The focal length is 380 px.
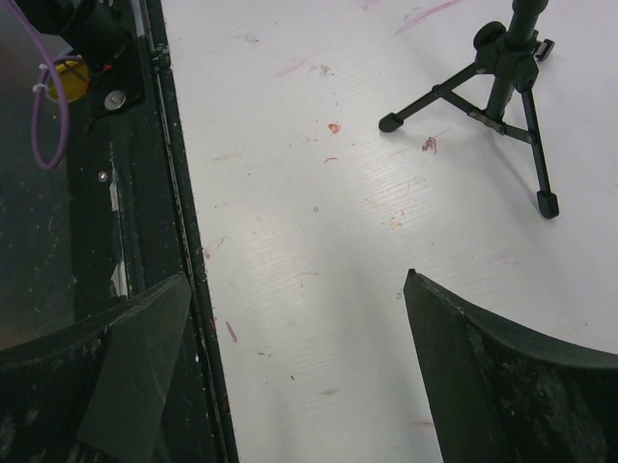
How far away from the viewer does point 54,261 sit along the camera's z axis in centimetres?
40.5

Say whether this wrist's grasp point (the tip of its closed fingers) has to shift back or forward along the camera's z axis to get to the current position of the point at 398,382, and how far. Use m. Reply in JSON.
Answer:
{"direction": "forward", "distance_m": 0.136}

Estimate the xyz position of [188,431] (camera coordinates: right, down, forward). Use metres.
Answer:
(-0.102, 0.165, 0.312)

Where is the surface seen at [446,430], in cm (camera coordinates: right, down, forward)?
(3.8, 5.6, 10.6)

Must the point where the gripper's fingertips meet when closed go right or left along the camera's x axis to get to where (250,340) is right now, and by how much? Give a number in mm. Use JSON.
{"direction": "left", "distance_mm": 46}

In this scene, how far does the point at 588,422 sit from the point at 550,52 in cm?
38.6

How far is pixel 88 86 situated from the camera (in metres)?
0.475

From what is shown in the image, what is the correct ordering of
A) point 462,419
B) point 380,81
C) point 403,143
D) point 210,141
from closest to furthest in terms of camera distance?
point 462,419, point 403,143, point 380,81, point 210,141

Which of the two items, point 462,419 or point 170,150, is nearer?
point 462,419

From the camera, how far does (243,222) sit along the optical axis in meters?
0.364

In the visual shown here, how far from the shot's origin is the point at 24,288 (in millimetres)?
404

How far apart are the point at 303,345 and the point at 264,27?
1.186ft

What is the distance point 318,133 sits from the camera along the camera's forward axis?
375 millimetres

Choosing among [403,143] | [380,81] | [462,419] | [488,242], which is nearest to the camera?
[462,419]

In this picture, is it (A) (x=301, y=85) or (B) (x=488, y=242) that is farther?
(A) (x=301, y=85)

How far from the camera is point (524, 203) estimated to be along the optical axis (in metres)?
0.304

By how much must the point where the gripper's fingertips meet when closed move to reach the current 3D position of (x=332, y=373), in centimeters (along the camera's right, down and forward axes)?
(2.3, 9.1, 15.0)

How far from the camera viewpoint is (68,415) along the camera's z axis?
7.5 cm

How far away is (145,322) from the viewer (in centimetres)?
11.0

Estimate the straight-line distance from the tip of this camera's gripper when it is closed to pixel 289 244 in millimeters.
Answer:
196

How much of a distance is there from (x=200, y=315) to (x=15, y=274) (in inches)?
9.33

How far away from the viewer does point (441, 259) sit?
30.6 centimetres

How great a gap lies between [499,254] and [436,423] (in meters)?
0.217

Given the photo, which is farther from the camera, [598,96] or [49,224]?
[49,224]

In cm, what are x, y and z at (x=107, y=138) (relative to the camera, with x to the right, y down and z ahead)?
(-24.1, -11.3, 44.4)

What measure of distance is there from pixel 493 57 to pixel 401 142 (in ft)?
0.361

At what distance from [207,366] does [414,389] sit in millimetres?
174
